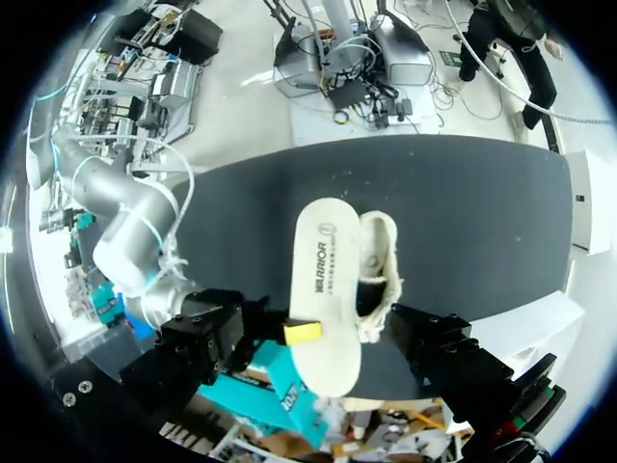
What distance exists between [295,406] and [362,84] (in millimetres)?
1337

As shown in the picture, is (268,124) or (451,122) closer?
(451,122)

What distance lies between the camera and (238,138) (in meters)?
1.234

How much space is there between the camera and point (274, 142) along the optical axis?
45.59 inches

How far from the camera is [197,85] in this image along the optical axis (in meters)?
1.255

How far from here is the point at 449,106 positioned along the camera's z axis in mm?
796

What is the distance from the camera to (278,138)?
3.755 ft

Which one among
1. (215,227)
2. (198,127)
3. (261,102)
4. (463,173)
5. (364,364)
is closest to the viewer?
(463,173)

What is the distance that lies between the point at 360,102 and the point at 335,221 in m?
0.997

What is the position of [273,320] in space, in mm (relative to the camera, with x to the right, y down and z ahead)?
(-46, 94, 213)

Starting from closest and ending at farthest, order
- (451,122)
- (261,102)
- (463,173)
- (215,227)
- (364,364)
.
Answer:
(463,173) < (364,364) < (215,227) < (451,122) < (261,102)

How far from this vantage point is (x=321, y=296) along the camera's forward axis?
20.4 centimetres

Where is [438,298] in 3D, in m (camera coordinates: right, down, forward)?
(0.255, 0.126, 0.352)

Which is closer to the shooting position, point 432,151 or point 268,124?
point 432,151

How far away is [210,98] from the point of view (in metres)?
1.253

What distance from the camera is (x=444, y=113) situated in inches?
32.15

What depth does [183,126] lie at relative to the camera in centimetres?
129.8

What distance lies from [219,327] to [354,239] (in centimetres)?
14.3

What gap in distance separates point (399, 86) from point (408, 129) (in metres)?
0.269

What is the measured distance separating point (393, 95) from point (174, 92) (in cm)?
164.9

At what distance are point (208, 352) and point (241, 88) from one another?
1.671 meters

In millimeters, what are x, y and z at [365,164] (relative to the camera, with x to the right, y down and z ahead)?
(95, -135, 353)

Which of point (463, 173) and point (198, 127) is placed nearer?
point (463, 173)
